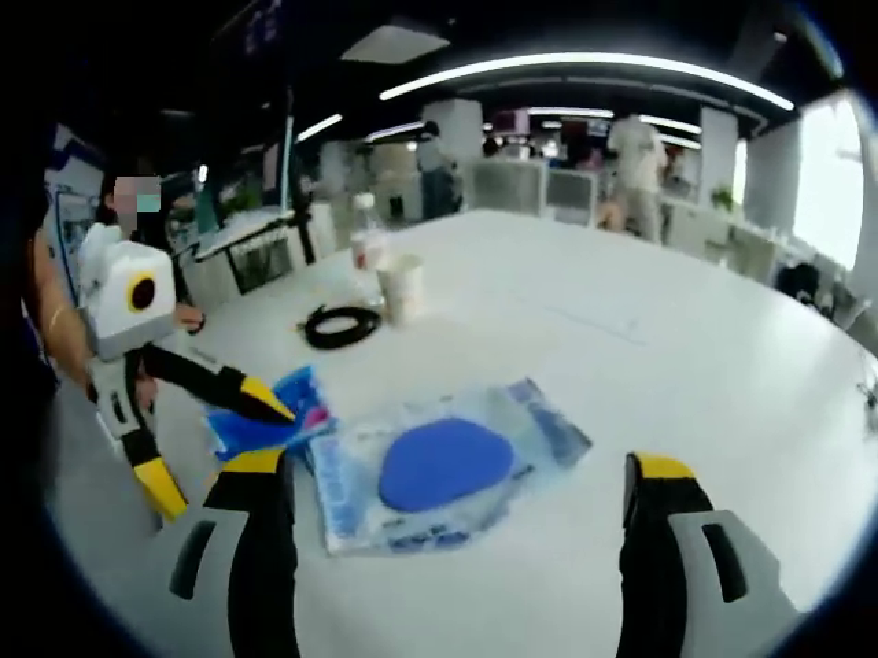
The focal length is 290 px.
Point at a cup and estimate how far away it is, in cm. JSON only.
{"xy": [401, 273], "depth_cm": 36.3}
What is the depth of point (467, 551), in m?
0.156
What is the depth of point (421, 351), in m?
0.352
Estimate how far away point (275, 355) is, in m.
0.357
